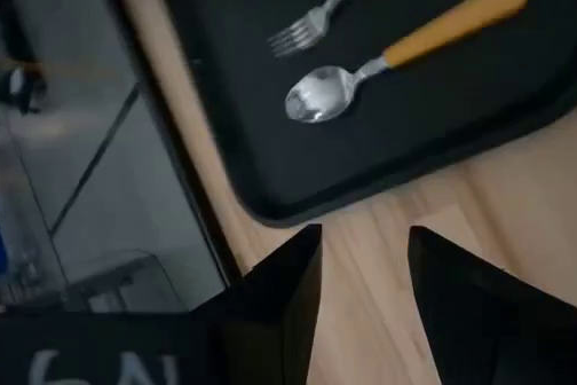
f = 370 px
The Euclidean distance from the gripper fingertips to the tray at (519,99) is seven inches.
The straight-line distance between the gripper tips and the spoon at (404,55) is eight inches.
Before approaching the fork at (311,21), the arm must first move one inch to the left and three inches up.
